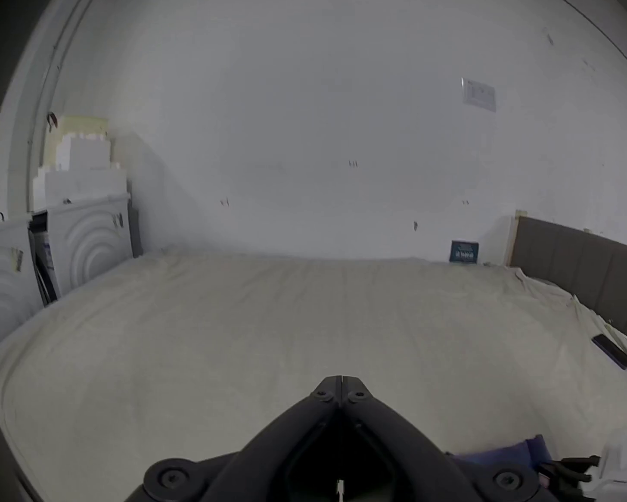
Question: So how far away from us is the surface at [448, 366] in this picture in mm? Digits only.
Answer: 394

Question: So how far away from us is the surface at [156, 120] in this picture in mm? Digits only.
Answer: 1140

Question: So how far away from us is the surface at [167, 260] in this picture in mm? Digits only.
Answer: 1030

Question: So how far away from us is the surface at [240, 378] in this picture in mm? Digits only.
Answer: 375

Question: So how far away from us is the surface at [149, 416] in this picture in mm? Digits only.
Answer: 267

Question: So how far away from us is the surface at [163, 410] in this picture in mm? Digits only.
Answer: 285

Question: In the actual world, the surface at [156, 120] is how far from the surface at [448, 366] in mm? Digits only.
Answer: 1738

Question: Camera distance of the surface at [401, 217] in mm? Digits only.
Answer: 1153

